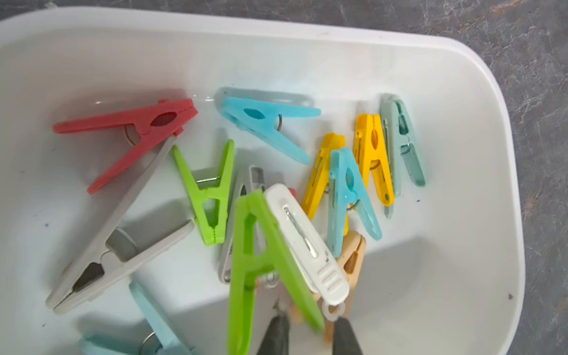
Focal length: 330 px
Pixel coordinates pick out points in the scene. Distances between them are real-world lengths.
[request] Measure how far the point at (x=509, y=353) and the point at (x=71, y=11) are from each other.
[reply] 35.7 cm.
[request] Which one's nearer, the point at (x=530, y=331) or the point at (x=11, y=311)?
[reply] The point at (x=11, y=311).
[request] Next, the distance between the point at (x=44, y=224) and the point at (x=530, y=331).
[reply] 36.2 cm.
